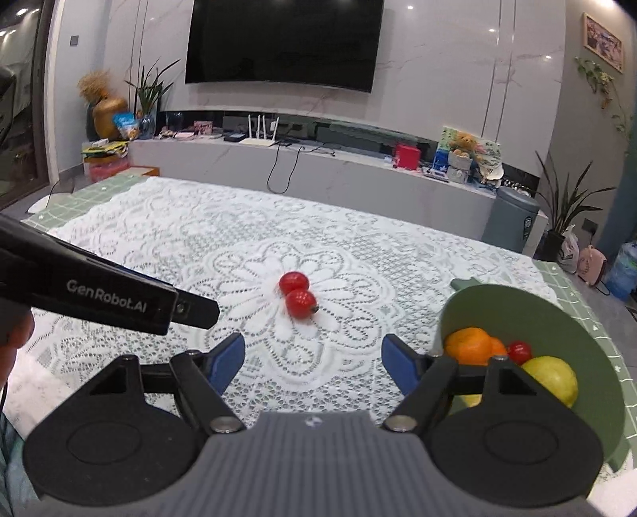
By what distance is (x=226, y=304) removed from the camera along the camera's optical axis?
305 mm

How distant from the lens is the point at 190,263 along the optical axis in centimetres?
36.0

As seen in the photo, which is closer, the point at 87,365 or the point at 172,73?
the point at 87,365

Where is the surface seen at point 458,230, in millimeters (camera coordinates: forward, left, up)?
(1536, -819, 211)

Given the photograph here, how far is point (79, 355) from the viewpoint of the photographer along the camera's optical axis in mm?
208

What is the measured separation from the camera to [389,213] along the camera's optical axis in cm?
159.9

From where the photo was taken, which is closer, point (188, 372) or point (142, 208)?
point (188, 372)

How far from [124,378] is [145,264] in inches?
12.68

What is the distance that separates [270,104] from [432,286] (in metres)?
1.71

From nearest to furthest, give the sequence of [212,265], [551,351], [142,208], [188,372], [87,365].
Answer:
1. [188,372]
2. [87,365]
3. [551,351]
4. [212,265]
5. [142,208]

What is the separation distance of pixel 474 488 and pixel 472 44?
1993mm

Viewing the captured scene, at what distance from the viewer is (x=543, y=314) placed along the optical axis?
0.764 ft

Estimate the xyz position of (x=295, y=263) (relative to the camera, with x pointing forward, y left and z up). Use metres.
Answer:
(0.387, 0.023, 0.006)

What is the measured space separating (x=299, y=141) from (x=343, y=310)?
1.64 meters

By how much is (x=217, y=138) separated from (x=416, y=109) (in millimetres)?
1252

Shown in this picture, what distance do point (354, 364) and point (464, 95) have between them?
1783 mm

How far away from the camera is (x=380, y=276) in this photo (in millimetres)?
388

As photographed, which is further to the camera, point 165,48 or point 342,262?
point 165,48

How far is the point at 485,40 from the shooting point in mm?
1151

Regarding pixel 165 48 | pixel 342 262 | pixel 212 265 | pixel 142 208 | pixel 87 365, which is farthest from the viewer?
pixel 165 48

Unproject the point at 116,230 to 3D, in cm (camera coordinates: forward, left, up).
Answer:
(41.2, 32.5, 6.2)

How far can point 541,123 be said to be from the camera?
129.2cm

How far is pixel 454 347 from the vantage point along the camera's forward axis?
21.8cm
